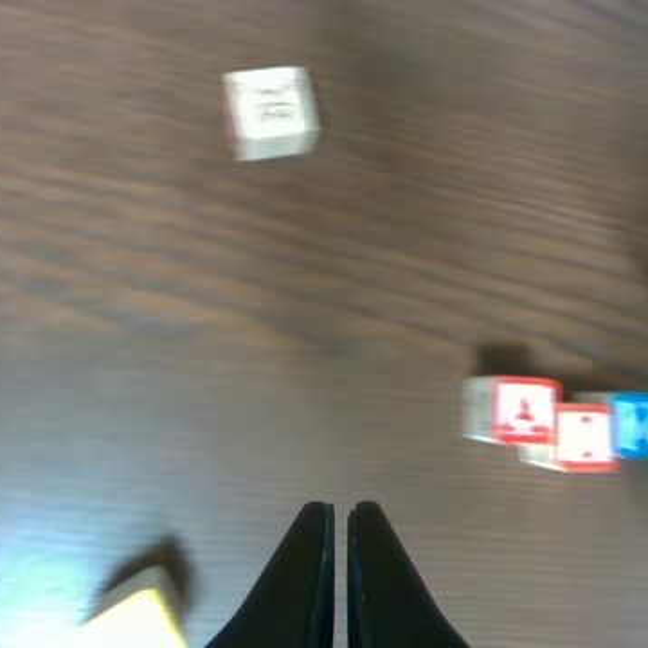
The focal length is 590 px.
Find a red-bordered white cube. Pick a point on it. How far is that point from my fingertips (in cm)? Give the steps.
Where the fingertips would meet: at (332, 532), depth ≈ 9.5 cm
Red-bordered white cube: at (510, 402), depth ≈ 26.2 cm
Ahead = object depth - fingertip depth = 26.2 - 9.5 = 16.7 cm
Right of the fingertips ≈ 7.8 cm
Down from the fingertips ≈ 0.1 cm
Straight-line distance = √(ahead² + right² + down²) = √(16.7² + 7.8² + 0.1²) = 18.4 cm
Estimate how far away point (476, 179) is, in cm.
30.3
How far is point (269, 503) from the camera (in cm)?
26.5
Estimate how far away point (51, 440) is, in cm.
24.7
